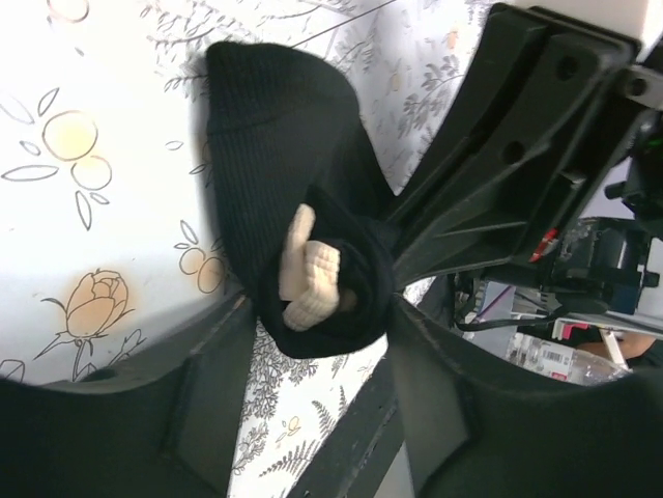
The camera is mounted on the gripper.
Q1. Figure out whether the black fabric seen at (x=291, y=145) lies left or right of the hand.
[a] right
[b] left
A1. [b] left

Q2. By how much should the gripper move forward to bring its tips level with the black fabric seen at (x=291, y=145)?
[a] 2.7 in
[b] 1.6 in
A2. [b] 1.6 in

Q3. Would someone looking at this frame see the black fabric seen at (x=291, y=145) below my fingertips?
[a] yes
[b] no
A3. [b] no

